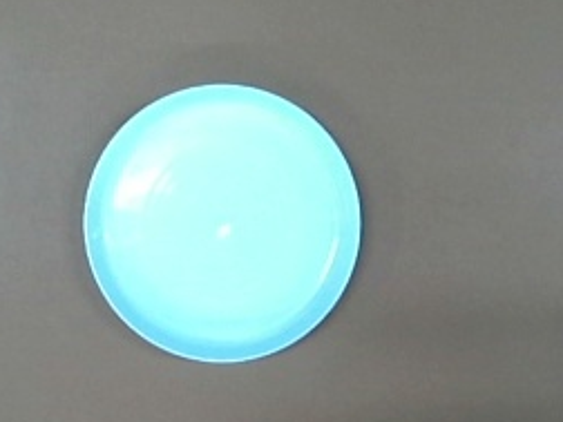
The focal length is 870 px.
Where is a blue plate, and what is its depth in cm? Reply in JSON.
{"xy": [222, 219], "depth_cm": 59.1}
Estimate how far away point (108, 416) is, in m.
0.613
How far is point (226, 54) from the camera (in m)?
0.588
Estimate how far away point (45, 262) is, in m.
0.601
